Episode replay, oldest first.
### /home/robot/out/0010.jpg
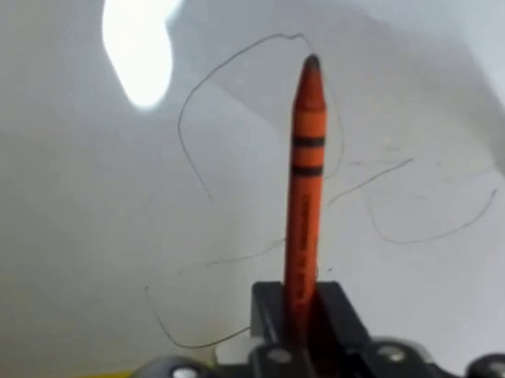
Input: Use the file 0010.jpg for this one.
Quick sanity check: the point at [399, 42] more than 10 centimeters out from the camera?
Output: yes
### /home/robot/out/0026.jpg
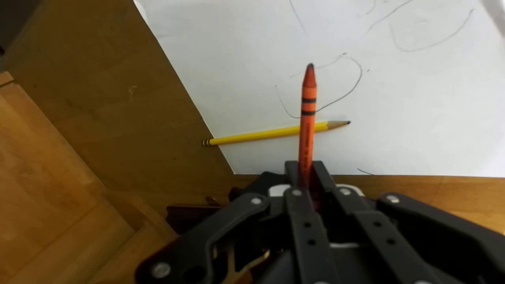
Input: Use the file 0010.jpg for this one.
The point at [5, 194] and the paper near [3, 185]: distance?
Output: 0.4 centimeters
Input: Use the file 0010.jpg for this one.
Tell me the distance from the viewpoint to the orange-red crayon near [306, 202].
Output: 15.1 centimeters
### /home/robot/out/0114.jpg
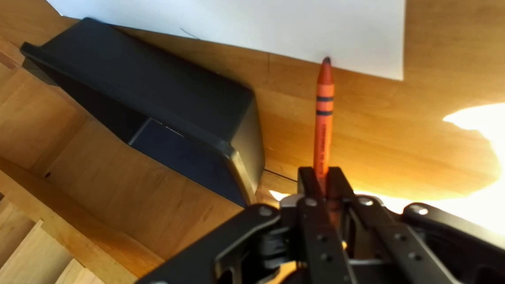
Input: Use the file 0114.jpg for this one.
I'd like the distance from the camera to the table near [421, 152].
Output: 17.9 centimeters
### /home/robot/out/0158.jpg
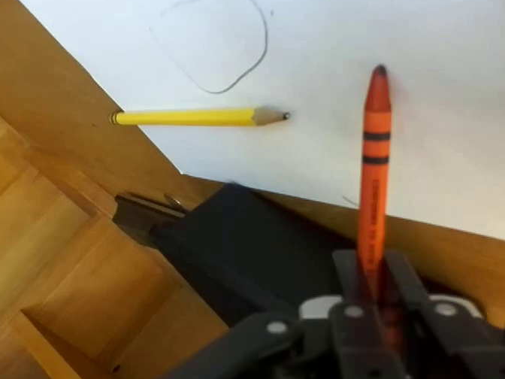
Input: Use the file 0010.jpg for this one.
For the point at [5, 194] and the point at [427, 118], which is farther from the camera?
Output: the point at [5, 194]
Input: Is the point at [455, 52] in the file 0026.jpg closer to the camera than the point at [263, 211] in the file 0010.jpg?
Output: yes
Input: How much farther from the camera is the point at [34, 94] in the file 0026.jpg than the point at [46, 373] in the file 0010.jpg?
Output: 20.6 centimeters
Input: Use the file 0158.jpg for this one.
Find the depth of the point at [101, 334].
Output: 63.0 centimeters
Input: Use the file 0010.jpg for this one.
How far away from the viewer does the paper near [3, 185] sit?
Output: 25.9 centimeters
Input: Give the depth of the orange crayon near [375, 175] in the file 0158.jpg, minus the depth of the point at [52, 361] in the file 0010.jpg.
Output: -15.1 centimeters
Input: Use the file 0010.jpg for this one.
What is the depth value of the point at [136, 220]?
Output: 25.4 centimeters
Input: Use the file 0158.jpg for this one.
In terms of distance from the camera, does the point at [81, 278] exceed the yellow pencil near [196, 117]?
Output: yes
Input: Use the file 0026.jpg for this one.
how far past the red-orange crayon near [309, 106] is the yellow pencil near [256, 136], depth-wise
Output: 13.9 centimeters
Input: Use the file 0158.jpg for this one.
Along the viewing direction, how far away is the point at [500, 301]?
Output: 20.6 centimeters
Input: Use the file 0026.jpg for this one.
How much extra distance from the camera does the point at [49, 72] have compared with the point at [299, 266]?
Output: 35.4 centimeters
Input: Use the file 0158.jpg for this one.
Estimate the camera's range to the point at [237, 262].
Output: 24.8 centimeters
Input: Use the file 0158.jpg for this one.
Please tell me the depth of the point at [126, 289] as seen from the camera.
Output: 64.0 centimeters
